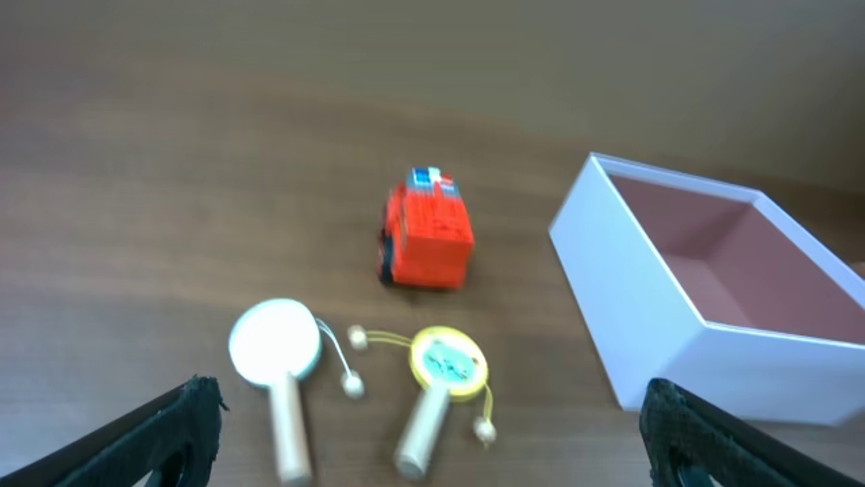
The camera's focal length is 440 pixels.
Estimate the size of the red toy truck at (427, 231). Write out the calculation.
Actual span ≈ 9.0 cm
Opposite edges: (425, 285), (430, 168)
Span in pixels = √((430 - 425)² + (285 - 168)²) = 117 px
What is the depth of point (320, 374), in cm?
26.5
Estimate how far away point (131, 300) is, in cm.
26.9
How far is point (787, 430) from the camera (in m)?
0.33
